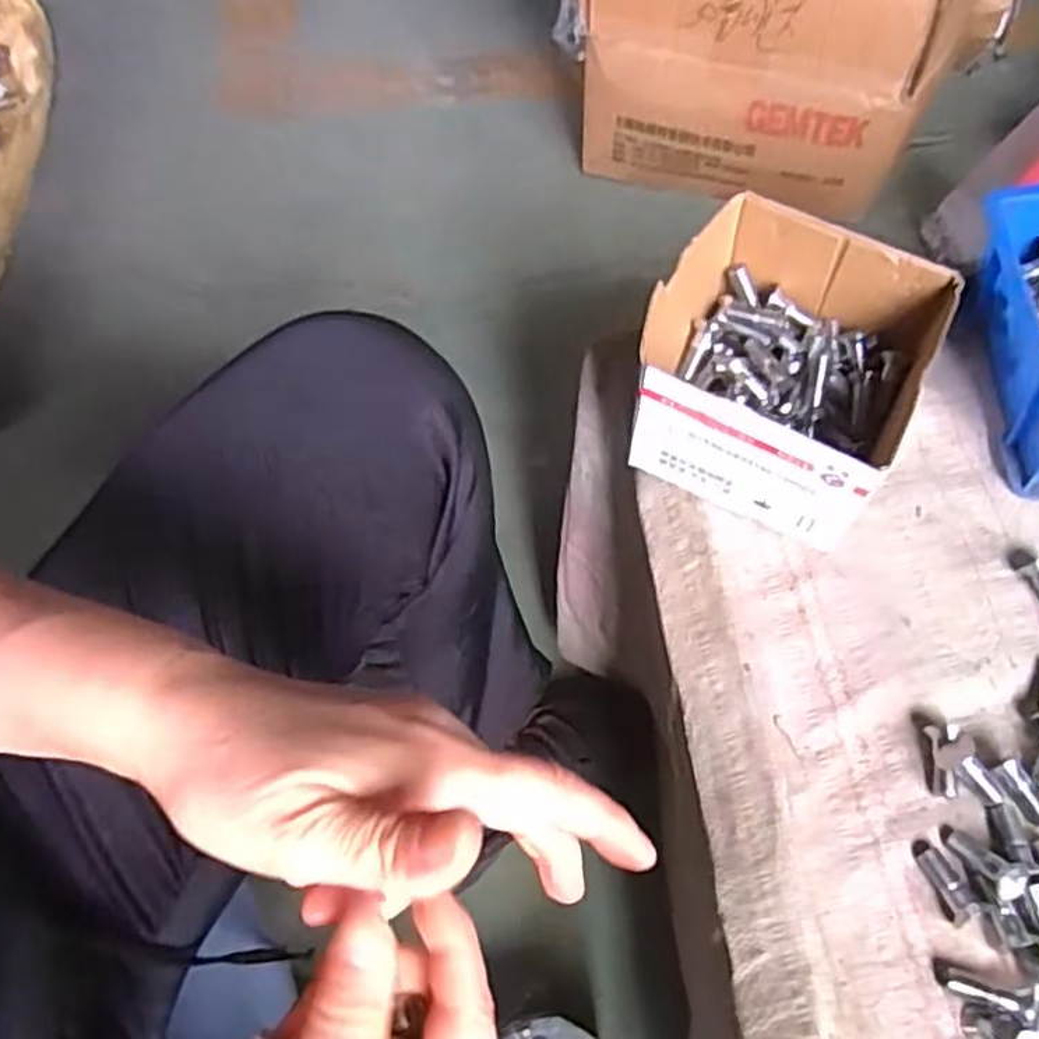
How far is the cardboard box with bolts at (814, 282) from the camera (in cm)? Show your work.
Edges: (837, 224), (719, 507)
Real span ≈ 17.1 cm
Span in pixels = sqrt((837 - 719)^2 + (507 - 224)^2) = 307 px
Focal length ≈ 870 px
Depth = focal length * real span / span in pixels = 870 * 17.1 / 307 = 48.5 cm
